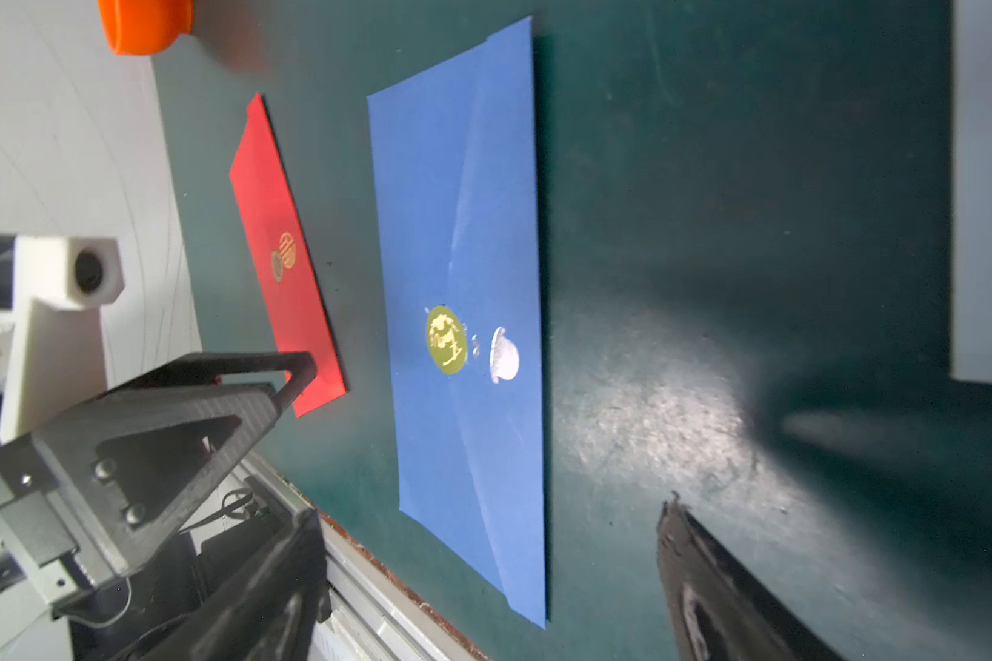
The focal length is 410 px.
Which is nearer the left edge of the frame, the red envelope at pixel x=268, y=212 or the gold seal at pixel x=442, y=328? the red envelope
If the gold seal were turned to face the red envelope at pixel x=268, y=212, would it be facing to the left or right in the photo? left
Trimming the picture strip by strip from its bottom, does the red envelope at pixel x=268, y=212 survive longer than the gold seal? yes
